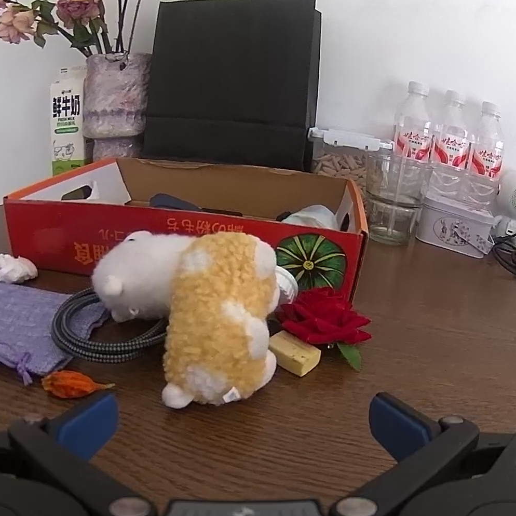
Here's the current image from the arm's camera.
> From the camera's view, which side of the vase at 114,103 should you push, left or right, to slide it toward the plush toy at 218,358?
left
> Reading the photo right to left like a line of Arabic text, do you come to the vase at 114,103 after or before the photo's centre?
after
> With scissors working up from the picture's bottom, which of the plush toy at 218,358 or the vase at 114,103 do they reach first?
the plush toy
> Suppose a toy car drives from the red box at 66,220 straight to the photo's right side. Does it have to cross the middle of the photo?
yes
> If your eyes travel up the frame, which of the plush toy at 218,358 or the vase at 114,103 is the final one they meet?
the vase
